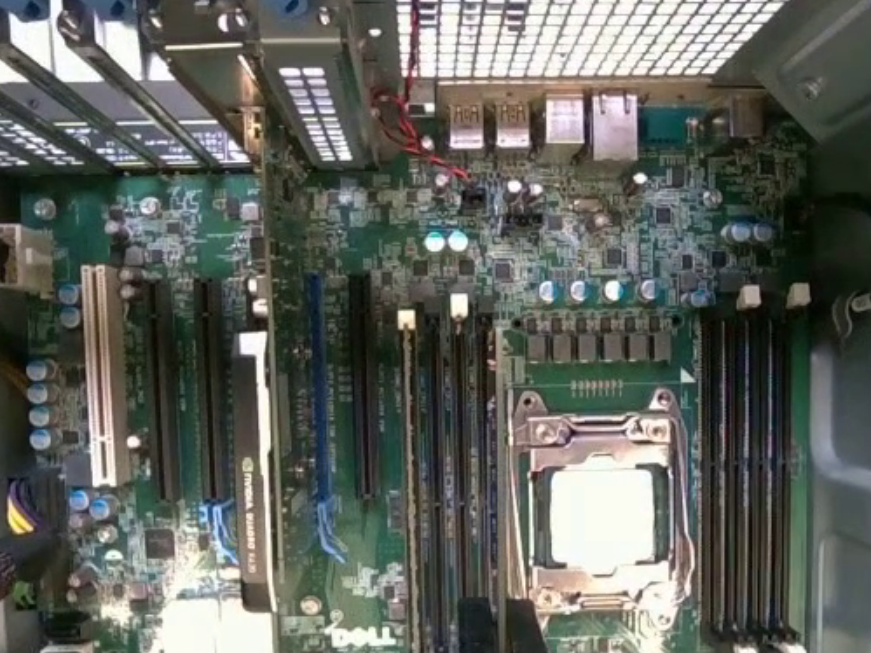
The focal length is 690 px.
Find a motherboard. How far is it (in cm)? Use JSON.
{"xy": [349, 402], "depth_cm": 28.3}
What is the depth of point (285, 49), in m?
0.171
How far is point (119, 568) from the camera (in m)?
0.283
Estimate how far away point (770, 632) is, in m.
0.285
